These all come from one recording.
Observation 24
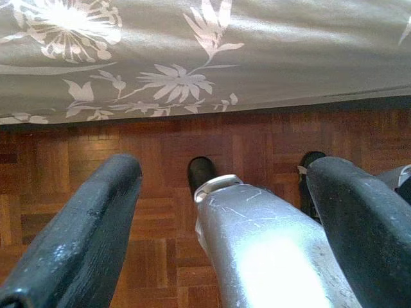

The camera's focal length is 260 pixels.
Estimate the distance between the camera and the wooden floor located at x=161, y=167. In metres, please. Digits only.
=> 0.663
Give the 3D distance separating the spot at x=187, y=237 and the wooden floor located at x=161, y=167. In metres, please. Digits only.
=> 0.197
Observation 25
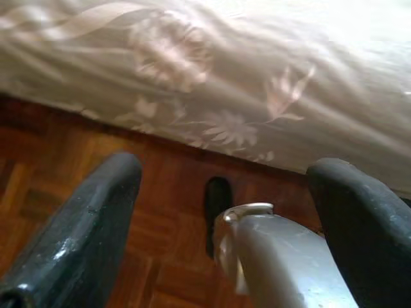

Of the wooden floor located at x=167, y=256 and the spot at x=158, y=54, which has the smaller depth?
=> spot at x=158, y=54
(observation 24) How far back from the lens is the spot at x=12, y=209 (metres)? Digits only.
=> 0.659
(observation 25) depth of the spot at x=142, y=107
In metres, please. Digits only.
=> 0.351
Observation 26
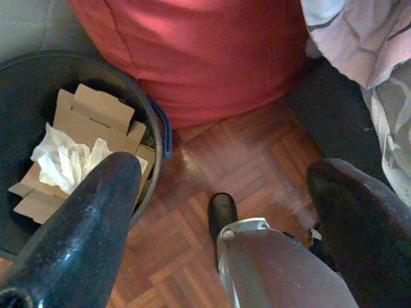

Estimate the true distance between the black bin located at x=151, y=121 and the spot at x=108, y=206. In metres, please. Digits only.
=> 0.306
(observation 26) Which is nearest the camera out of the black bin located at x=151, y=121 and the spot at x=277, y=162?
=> black bin located at x=151, y=121
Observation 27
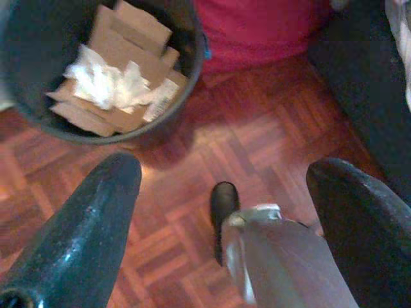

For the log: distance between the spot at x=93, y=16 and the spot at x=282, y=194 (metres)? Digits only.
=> 0.558
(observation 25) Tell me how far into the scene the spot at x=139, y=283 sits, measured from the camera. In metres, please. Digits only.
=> 0.679
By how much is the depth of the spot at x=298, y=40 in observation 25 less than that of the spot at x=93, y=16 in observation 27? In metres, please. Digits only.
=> 0.222
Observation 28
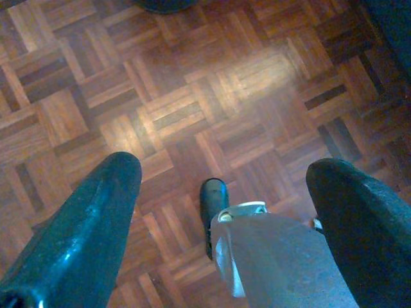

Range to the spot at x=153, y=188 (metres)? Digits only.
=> 0.651
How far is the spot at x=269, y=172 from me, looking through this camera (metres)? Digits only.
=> 0.667
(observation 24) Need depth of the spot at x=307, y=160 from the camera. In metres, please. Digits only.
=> 0.654
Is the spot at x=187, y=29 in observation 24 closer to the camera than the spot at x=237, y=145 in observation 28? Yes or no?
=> Yes
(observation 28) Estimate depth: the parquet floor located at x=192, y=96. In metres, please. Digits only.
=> 0.667
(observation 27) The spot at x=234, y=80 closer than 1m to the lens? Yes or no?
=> Yes
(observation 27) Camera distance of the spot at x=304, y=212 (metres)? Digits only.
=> 0.626
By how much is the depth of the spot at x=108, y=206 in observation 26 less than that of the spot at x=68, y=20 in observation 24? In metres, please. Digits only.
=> 0.158
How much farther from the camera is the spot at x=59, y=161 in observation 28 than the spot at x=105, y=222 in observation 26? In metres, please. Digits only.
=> 0.583
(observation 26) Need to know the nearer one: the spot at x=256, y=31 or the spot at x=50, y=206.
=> spot at x=256, y=31
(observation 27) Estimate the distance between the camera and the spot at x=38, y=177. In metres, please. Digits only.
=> 0.609
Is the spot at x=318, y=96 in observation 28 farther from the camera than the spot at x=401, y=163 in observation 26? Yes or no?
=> Yes
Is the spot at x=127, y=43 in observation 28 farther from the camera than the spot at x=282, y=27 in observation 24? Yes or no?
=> Yes
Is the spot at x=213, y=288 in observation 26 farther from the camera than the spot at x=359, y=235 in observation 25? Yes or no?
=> Yes
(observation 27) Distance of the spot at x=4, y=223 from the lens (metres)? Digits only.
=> 0.592
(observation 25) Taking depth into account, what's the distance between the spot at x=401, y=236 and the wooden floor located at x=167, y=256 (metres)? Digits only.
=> 0.689
